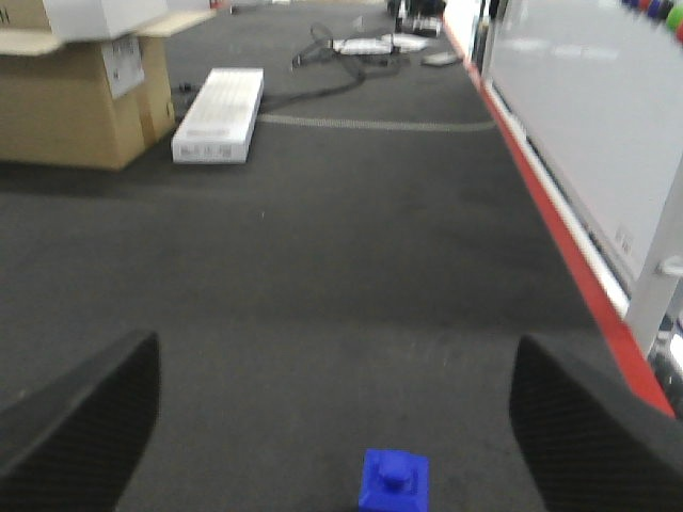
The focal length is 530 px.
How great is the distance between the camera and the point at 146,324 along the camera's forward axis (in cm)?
62.3

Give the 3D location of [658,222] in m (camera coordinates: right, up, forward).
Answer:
(0.343, 0.018, 0.577)

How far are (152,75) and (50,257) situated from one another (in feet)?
1.589

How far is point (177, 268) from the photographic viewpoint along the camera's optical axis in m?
0.723

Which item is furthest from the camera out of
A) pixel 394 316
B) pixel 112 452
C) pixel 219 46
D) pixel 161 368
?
pixel 219 46

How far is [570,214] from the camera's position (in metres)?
0.869

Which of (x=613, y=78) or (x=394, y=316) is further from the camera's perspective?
(x=613, y=78)

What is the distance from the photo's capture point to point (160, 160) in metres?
1.042

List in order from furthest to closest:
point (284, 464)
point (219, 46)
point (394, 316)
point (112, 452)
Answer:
point (219, 46) > point (394, 316) > point (284, 464) > point (112, 452)

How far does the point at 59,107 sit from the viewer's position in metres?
0.941

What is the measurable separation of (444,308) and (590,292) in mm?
195

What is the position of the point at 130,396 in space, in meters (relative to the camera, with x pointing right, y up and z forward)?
(-0.040, -0.030, 0.103)

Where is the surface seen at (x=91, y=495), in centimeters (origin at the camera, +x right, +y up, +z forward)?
(-4.3, -4.4, 9.2)

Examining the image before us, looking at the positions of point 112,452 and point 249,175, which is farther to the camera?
point 249,175

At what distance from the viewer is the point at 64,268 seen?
0.719 metres

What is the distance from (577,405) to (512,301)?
602 mm

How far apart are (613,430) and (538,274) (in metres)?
0.673

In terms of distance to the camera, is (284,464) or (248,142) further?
(248,142)

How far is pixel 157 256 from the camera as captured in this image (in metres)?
0.748

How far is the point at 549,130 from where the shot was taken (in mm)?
1011

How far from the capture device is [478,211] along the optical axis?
2.871ft

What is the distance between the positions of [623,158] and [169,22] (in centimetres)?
70.3

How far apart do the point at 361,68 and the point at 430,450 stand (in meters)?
1.428
